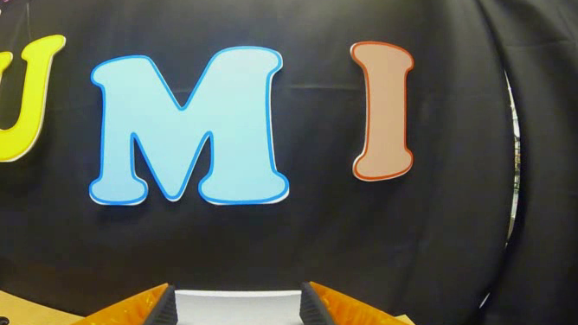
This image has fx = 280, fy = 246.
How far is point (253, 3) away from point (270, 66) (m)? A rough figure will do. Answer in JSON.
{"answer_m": 0.16}
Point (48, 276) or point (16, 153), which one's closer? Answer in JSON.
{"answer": "point (16, 153)"}
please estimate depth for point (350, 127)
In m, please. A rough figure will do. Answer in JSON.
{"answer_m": 0.49}
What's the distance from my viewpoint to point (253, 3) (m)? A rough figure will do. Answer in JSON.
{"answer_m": 0.44}
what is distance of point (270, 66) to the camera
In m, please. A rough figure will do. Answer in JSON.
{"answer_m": 0.44}
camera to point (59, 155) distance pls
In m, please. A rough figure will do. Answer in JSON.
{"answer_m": 0.38}
